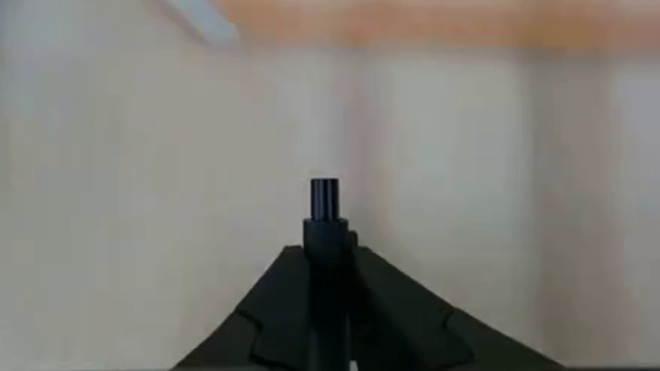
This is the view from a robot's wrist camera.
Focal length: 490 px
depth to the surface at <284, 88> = 14.8 cm
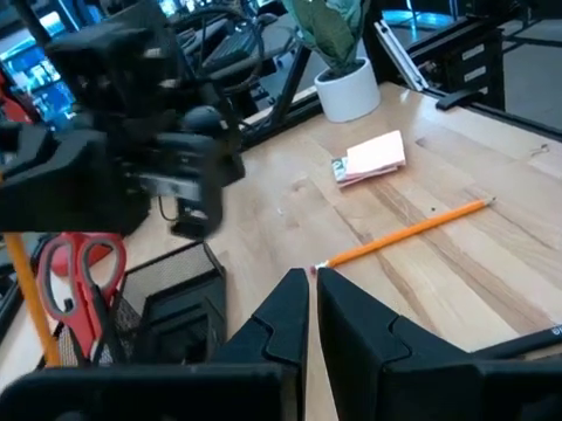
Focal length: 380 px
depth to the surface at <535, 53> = 227.9 cm
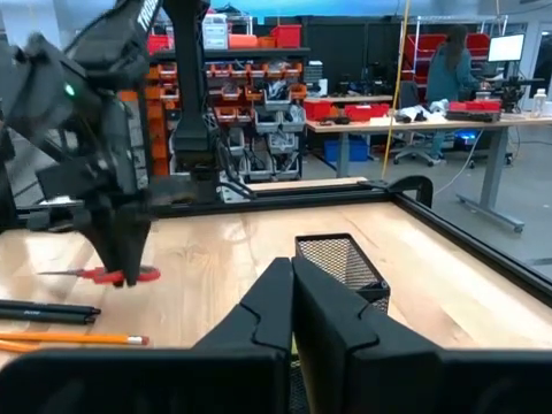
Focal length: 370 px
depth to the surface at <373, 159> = 420.0 cm
